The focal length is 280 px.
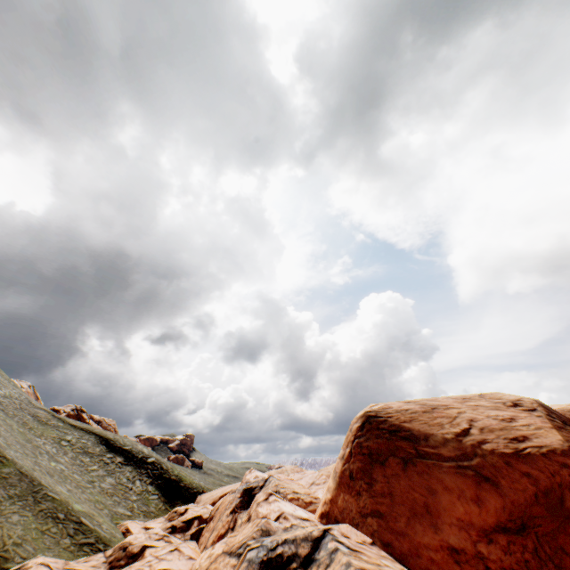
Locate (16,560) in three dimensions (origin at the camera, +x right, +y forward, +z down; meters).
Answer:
(-15.88, 16.86, 16.31)

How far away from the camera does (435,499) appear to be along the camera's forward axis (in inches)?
380

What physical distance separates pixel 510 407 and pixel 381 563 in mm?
9412

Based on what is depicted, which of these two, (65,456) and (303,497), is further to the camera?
(65,456)

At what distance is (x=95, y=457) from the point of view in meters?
41.6

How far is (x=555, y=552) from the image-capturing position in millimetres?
9039

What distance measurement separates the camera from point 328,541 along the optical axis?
9.52 meters

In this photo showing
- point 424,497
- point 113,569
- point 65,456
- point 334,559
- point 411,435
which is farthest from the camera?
point 65,456

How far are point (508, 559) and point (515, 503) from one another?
5.27ft

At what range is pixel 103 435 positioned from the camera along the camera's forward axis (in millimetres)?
48438

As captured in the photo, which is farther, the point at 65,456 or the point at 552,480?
the point at 65,456

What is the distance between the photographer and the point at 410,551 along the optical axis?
30.7 ft

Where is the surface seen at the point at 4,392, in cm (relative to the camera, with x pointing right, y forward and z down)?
(-7291, 7419, 2794)

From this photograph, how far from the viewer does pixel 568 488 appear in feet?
30.1

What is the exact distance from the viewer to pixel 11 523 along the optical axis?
19.0 m

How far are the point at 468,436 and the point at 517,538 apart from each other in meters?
2.99

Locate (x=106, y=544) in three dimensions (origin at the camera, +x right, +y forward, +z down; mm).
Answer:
(-13872, 22141, 20169)

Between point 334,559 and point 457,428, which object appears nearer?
point 334,559

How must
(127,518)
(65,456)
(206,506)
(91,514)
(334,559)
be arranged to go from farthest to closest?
(65,456), (127,518), (206,506), (91,514), (334,559)

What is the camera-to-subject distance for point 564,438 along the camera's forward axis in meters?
10.5

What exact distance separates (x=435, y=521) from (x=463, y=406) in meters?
6.20

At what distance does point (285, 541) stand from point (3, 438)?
78.2 m

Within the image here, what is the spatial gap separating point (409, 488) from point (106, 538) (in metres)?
26.5
